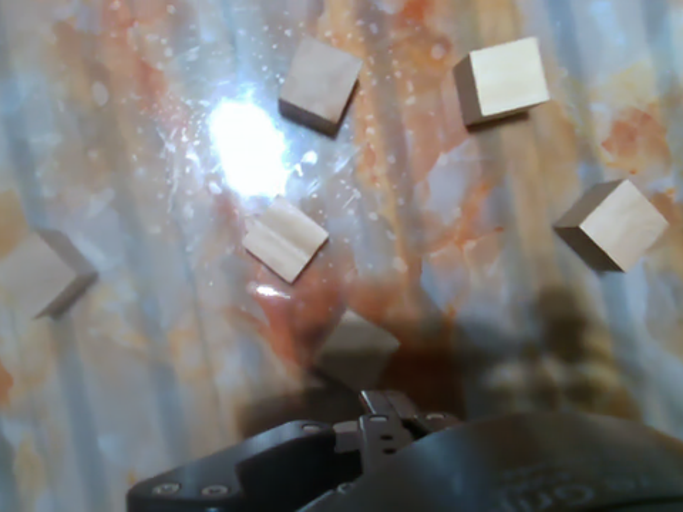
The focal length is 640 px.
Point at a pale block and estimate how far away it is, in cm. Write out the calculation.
Location: (285, 239)
Edges: (259, 219), (310, 259)
Span in the image = √((310 - 259)² + (259 - 219)²) = 65 px
Actual span ≈ 3.0 cm
Depth = focal length · actual span / span in the image = 640 · 3.0 / 65 = 29.5 cm
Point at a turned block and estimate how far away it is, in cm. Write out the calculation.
Location: (47, 275)
Edges: (16, 303), (73, 246)
Span in the image = √((73 - 16)² + (303 - 246)²) = 81 px
Actual span ≈ 3.8 cm
Depth = focal length · actual span / span in the image = 640 · 3.8 / 81 = 30.0 cm
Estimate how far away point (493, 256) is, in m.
0.32
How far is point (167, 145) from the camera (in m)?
0.32
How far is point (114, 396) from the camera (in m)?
0.32
